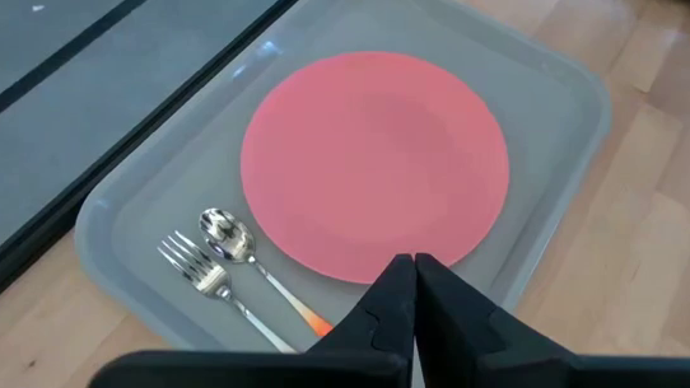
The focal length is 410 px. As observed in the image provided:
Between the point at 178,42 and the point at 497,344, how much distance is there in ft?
5.211

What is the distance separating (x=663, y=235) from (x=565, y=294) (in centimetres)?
12.0

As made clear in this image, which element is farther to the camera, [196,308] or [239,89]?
[239,89]

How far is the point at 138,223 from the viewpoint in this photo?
1.271 ft

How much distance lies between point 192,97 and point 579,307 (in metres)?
0.416

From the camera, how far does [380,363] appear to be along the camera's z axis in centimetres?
3.5

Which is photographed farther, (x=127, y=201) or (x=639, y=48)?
(x=639, y=48)

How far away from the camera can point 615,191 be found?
0.391 meters

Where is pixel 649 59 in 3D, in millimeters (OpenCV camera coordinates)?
(361, -160, 466)

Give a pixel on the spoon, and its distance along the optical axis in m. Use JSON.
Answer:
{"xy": [228, 234], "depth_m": 0.352}

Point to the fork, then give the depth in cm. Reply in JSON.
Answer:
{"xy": [194, 265], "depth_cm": 36.8}

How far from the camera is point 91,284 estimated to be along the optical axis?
36.4 cm

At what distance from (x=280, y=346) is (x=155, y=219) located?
167 millimetres

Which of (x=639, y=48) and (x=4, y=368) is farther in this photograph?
(x=639, y=48)

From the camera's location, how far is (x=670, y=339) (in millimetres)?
329

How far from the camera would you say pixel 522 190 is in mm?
393

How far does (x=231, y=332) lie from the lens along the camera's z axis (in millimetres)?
342

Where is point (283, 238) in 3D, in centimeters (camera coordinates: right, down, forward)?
(-5.5, 4.0, 37.4)

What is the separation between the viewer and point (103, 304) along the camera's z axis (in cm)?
35.6
